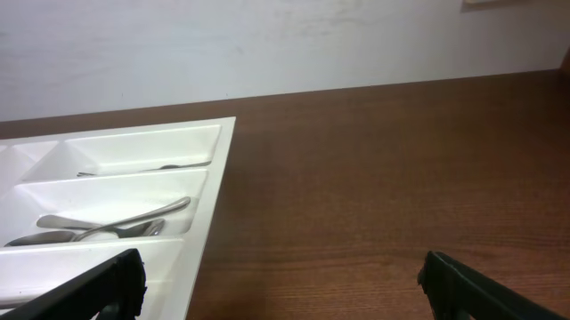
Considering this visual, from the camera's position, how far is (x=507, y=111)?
18.49 inches

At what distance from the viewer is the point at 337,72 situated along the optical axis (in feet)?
1.963

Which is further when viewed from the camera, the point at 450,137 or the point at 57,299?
the point at 450,137

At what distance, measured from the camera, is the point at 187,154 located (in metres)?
0.439

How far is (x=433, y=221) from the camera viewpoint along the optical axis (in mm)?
302

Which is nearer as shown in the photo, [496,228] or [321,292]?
[321,292]

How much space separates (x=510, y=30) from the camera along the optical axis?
55.1 cm

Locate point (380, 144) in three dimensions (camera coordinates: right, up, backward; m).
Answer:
(0.144, 0.021, -0.424)

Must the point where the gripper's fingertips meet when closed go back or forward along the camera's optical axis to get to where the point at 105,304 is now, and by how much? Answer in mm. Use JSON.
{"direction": "back", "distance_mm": 19}

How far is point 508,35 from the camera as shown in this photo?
555mm

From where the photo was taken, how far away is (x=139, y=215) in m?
0.337

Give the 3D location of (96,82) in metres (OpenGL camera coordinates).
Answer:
(-0.393, 0.163, -0.606)

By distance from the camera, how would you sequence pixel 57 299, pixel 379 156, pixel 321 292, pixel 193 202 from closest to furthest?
pixel 57 299, pixel 321 292, pixel 193 202, pixel 379 156

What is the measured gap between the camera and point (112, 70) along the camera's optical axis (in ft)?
1.940

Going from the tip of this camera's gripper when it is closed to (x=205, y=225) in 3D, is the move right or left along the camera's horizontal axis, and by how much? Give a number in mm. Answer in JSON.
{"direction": "left", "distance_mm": 70}

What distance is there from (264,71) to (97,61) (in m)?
0.339

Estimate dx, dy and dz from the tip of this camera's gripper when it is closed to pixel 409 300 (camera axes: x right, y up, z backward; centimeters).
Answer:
(10.6, -8.4, -14.4)

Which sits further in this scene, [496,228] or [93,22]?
[93,22]

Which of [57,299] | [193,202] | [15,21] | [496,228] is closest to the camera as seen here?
[57,299]

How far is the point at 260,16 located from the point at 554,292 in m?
0.548

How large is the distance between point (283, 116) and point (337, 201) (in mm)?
231

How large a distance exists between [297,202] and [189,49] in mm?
405

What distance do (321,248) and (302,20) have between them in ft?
1.413

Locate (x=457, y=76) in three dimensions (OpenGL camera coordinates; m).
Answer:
(0.367, 0.173, -0.602)

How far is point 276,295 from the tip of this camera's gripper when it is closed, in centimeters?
18.0

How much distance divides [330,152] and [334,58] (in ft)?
0.839

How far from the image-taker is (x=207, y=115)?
57.3 cm
